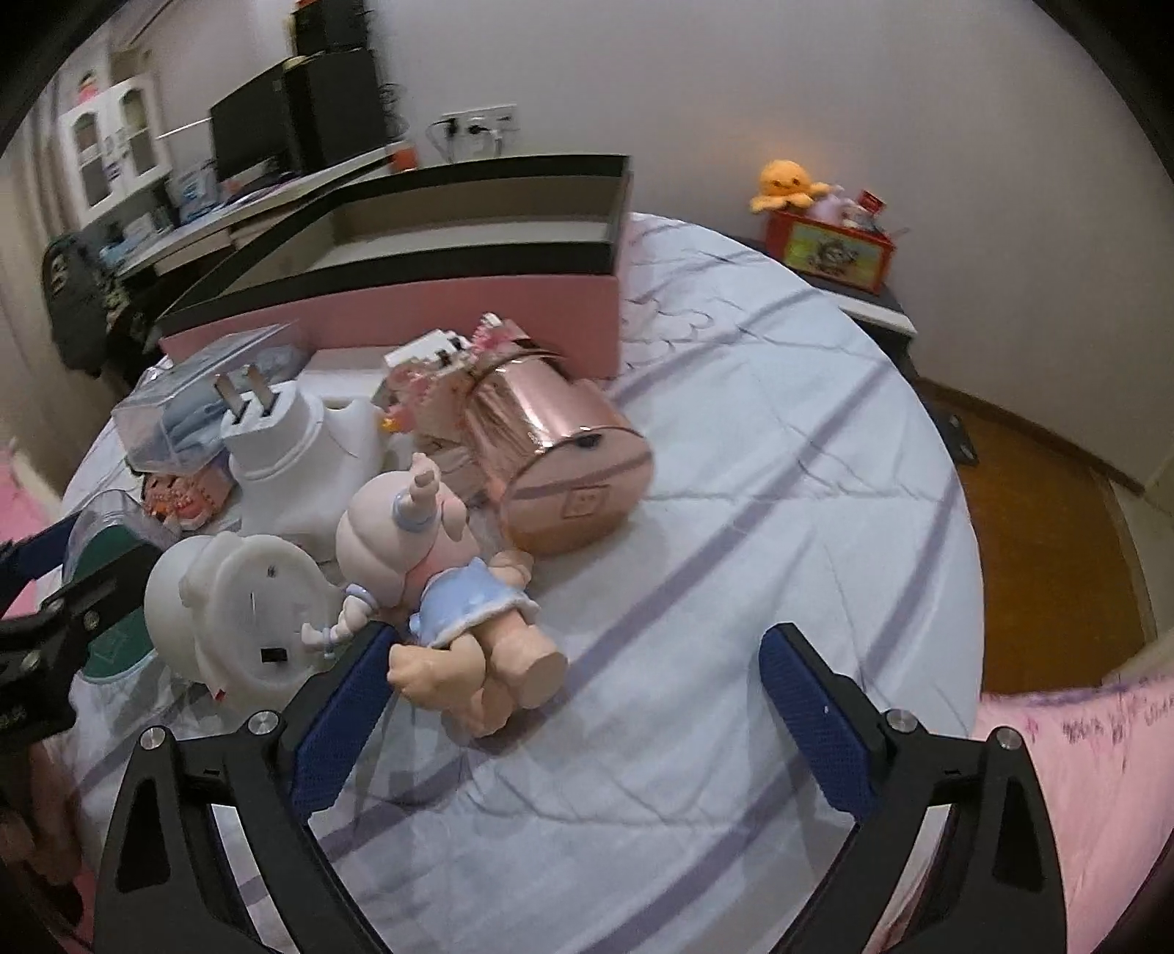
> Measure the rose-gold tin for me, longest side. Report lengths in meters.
0.058 metres
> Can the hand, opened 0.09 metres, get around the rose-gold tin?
yes
